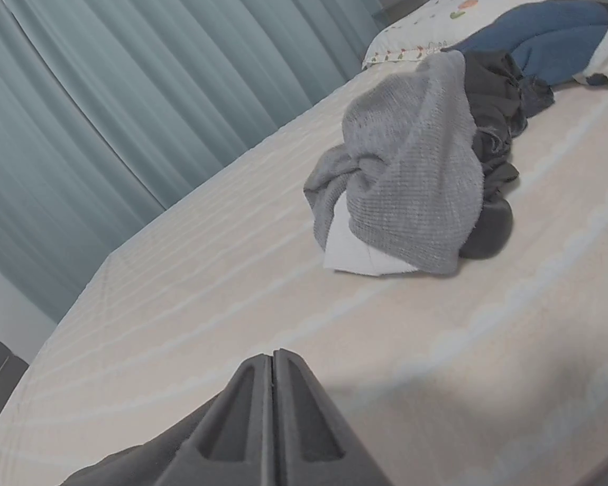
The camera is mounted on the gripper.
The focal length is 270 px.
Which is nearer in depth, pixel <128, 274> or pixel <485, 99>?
pixel <485, 99>
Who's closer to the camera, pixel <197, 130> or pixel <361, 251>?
pixel <361, 251>
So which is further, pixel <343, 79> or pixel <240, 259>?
pixel <343, 79>
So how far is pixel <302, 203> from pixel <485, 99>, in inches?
11.2
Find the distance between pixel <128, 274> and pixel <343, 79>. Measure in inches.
52.6
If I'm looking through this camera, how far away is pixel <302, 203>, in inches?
16.8
